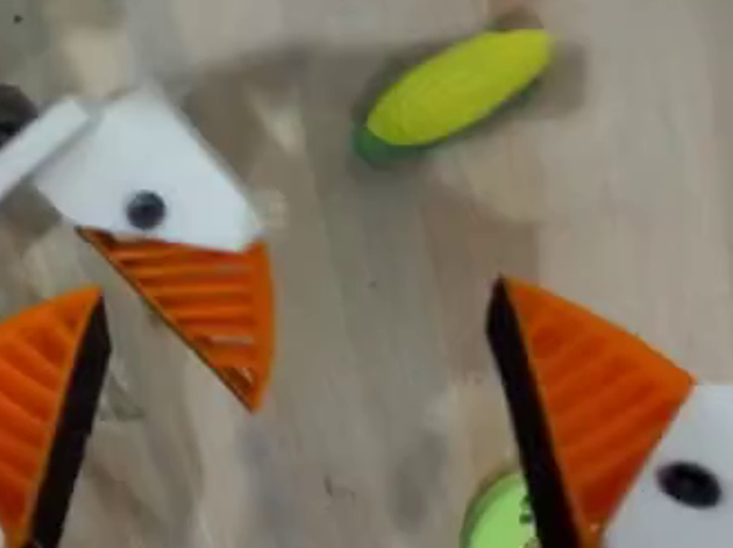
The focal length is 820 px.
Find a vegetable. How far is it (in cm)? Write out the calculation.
Position in the image: (453, 90)
Edges: (353, 144), (551, 37)
Size in the image = √((551 - 353)² + (144 - 37)²) = 225 px
True size ≈ 9.5 cm
Distance = focal length × true size / size in the image = 820 × 9.5 / 225 = 34.6 cm
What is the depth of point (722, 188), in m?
0.379
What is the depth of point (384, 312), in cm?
40.0
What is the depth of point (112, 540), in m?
0.436
